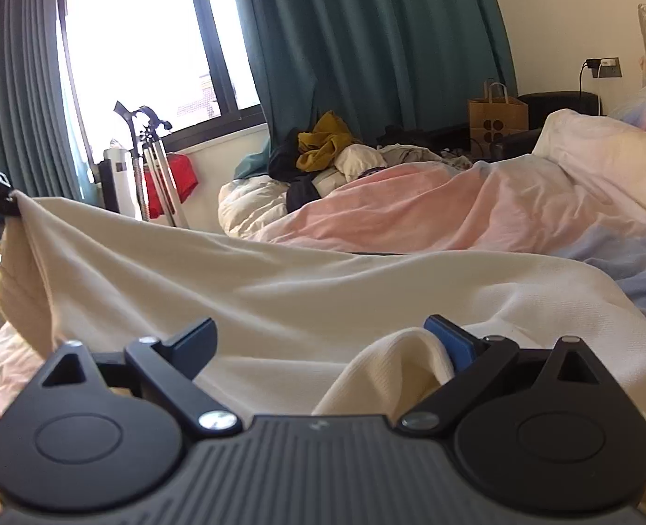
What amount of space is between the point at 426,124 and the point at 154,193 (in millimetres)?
1379

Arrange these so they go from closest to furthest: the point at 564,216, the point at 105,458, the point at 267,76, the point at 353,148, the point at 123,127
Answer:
the point at 105,458
the point at 564,216
the point at 353,148
the point at 267,76
the point at 123,127

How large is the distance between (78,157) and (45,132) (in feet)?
0.87

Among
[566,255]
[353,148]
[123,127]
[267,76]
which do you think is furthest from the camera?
[123,127]

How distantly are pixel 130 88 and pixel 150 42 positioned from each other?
283mm

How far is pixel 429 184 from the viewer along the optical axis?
548mm

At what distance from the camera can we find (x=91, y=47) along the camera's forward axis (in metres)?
1.34

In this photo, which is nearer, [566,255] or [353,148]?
[566,255]

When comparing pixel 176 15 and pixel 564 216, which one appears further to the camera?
pixel 176 15

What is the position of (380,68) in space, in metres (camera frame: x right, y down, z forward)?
(0.290, -0.956, 1.513)

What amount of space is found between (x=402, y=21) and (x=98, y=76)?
1683 mm

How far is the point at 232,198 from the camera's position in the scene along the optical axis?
125.3 cm

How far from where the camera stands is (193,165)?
1.57 meters

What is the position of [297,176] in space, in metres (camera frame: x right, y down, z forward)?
(-0.093, -0.312, 1.239)

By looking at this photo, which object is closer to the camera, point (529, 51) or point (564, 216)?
point (564, 216)

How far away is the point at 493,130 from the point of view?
1435 mm

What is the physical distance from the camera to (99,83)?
143.8 cm

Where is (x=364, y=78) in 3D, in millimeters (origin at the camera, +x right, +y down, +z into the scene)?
(207, -892, 1512)

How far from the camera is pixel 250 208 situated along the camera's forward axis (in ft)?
3.82

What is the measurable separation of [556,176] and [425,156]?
2.364 ft

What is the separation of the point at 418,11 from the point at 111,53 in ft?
5.56

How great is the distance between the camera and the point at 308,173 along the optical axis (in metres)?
1.22

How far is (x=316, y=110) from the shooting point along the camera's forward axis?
1.49 metres
